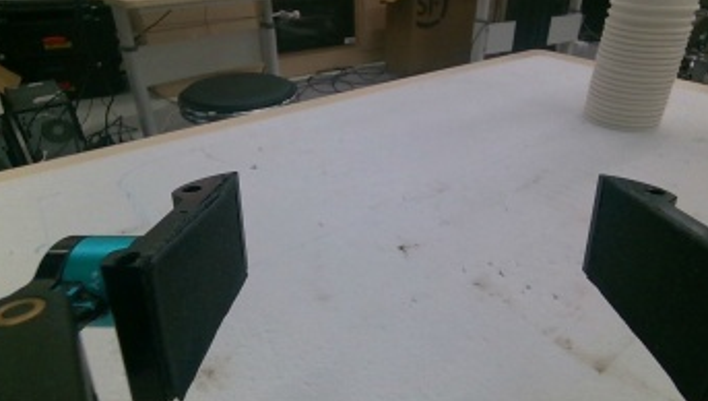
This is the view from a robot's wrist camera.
| camera range to the surface at (281, 393) | 7 inches |
| camera range to the surface at (554, 228) | 11 inches |
| camera range to the surface at (174, 306) | 3 inches |
| camera range to the surface at (358, 335) | 8 inches |
| camera range to the surface at (244, 321) | 9 inches |
| camera range to the surface at (184, 52) | 73 inches |
| the surface at (174, 306) → the surface at (358, 335) length | 6 inches |
